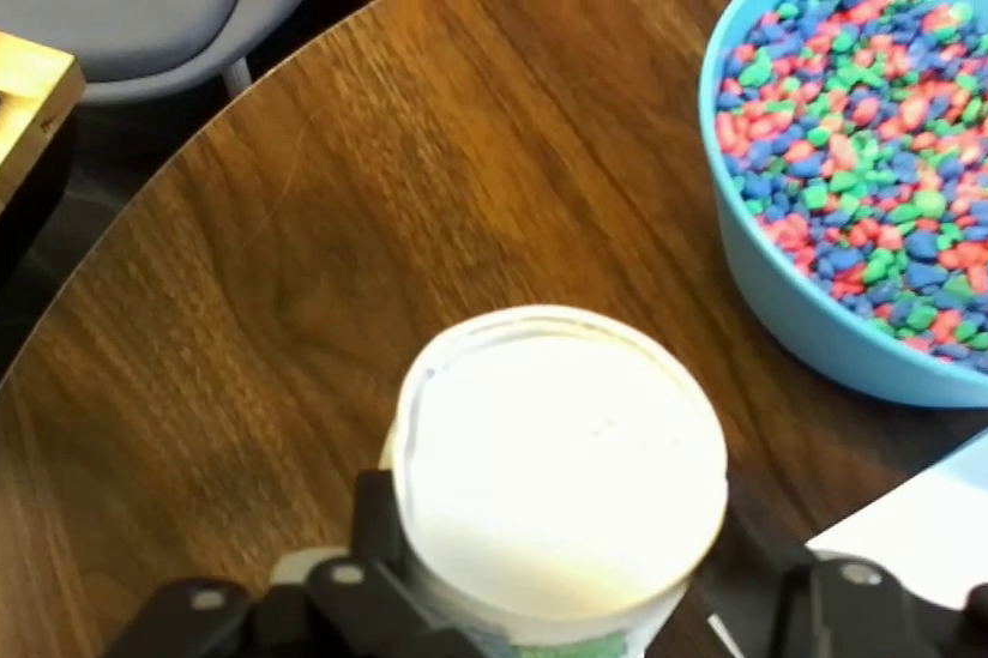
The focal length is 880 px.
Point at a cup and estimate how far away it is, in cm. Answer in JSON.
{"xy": [555, 457], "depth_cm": 15.2}
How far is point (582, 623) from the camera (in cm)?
13.8
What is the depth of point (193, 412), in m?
0.290
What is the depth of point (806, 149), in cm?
27.1
